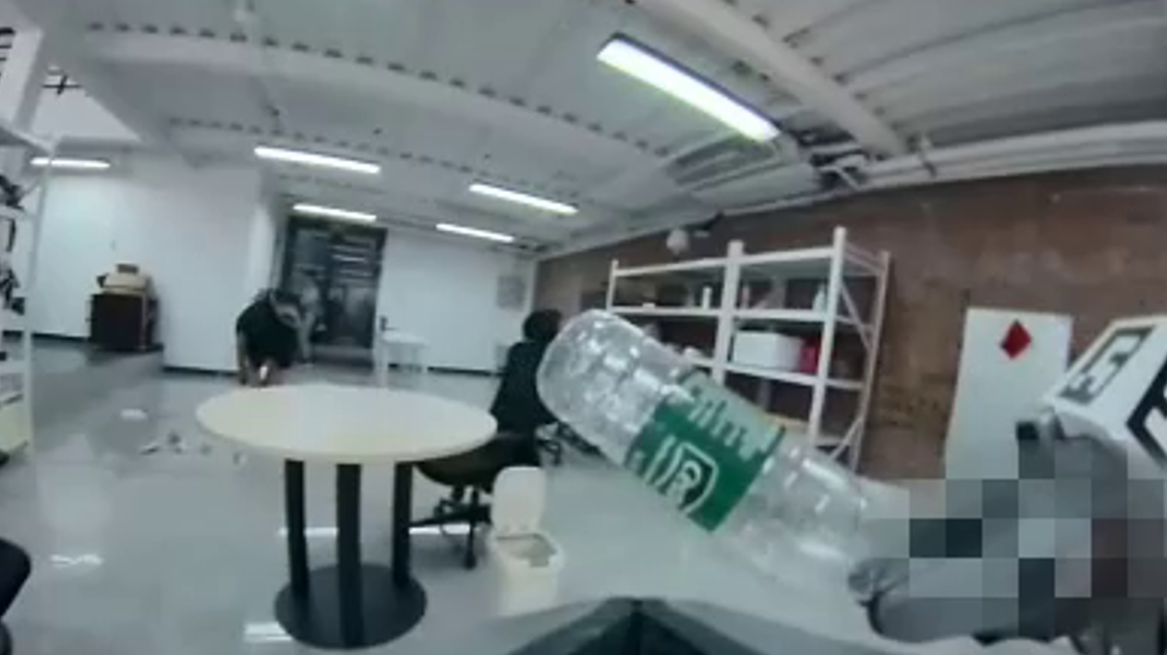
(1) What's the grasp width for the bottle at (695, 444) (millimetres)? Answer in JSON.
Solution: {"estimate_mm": 53}
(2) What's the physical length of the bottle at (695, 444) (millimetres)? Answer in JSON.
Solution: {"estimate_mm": 162}
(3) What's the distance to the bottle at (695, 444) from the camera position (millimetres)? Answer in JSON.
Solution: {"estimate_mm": 181}
